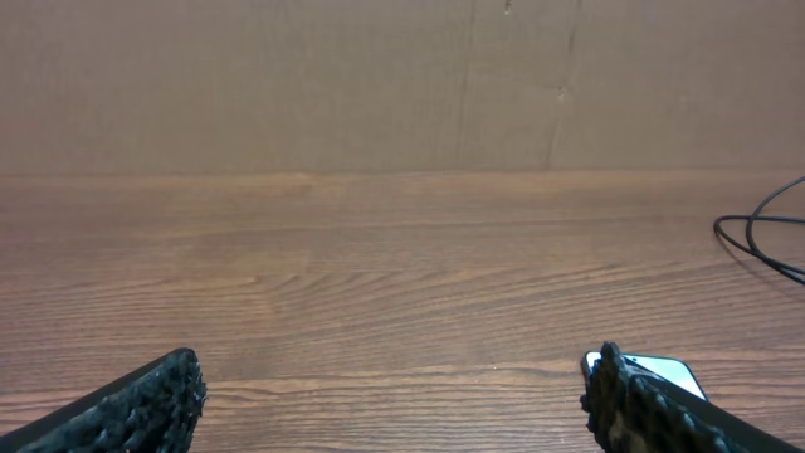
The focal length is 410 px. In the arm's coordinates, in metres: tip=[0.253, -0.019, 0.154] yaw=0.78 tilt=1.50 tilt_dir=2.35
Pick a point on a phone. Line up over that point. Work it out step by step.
Phone: pixel (667, 366)
Spot straight below the gripper: below the image
Gap right in the image ~ 0.200 m
Gap up in the image ~ 0.141 m
Image right, in the arm's axes = (cos(yaw), sin(yaw)) = (cos(0.78), sin(0.78)) = (0.711, 0.703)
Image up, in the arm's axes = (-sin(yaw), cos(yaw)) = (-0.703, 0.711)
Move = gap right * image right + gap up * image up = 0.200 * (0.711, 0.703) + 0.141 * (-0.703, 0.711) = (0.043, 0.241) m
Target = tip + move = (0.253, -0.019) + (0.043, 0.241) = (0.296, 0.222) m
Length of the move = sqrt(0.043**2 + 0.241**2) = 0.245 m
Lined up already (within 0.02 m)? 0.245 >= 0.02, so no
